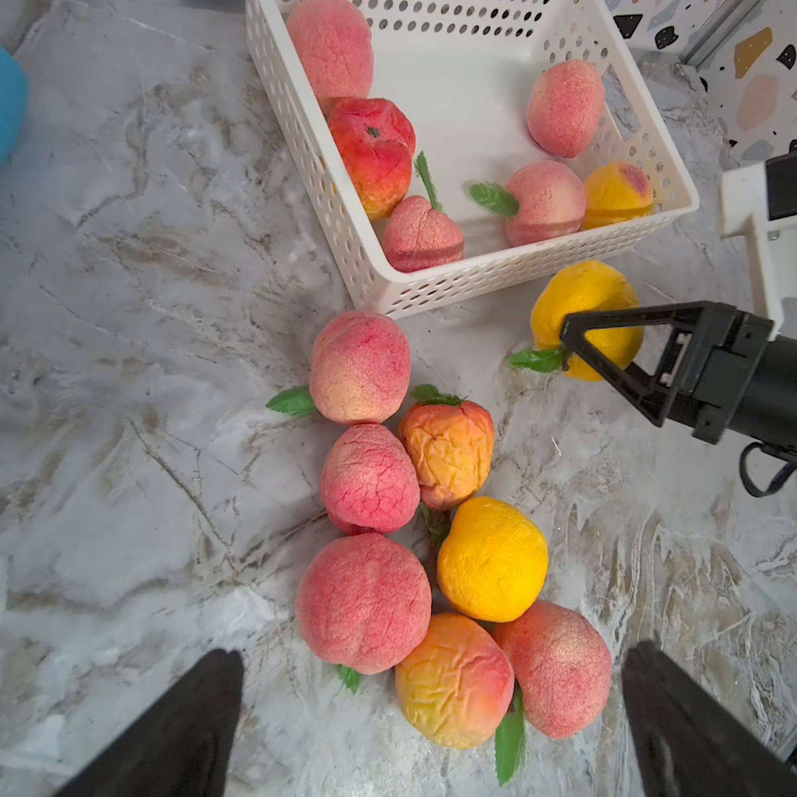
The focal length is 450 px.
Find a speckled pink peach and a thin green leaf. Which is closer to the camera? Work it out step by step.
Speckled pink peach: at (367, 477), depth ≈ 24.6 cm
Thin green leaf: at (491, 194), depth ≈ 39.0 cm
Depths: 24.6 < 39.0
Answer: speckled pink peach
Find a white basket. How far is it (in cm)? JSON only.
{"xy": [460, 54], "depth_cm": 44.3}
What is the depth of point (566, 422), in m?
0.392
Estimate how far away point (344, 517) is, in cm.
25.6
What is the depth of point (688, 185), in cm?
40.9
